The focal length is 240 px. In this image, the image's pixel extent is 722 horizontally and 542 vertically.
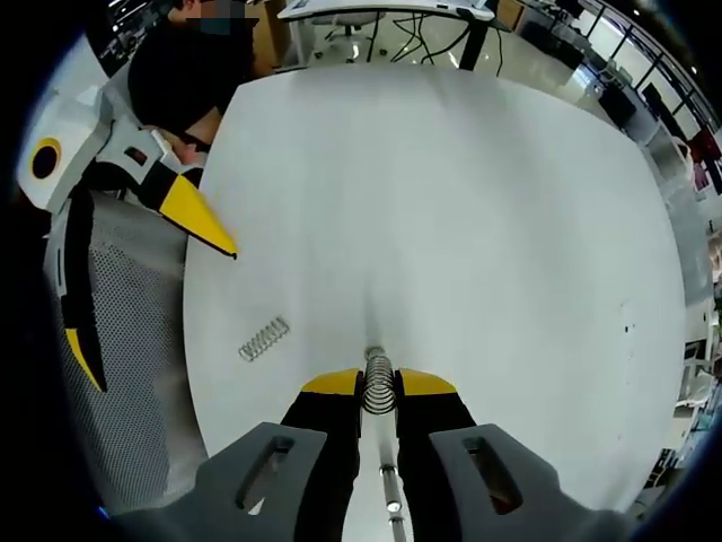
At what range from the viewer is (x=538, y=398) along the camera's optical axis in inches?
6.96

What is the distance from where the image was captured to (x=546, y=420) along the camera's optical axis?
16.9 centimetres

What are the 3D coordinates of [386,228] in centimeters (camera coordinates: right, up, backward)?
(1.4, 3.5, -21.7)

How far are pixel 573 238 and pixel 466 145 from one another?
0.18 m

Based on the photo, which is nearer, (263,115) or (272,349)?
(272,349)

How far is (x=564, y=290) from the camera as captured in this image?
206 mm

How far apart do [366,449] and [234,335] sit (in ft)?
0.52

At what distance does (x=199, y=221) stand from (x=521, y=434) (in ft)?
1.03

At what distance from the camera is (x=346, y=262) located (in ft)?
0.68

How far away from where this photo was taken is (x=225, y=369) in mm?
180

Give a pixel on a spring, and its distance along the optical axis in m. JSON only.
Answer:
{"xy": [381, 379], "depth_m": 0.114}

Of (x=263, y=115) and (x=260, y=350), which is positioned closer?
(x=260, y=350)

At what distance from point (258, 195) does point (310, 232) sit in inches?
2.97

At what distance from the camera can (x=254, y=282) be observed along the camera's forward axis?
20.2 centimetres

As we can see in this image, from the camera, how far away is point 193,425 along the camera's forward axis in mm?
165

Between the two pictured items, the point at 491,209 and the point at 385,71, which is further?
the point at 385,71

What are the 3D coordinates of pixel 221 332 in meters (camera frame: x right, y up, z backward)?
(-0.141, -0.062, -0.189)

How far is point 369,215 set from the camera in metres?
0.22
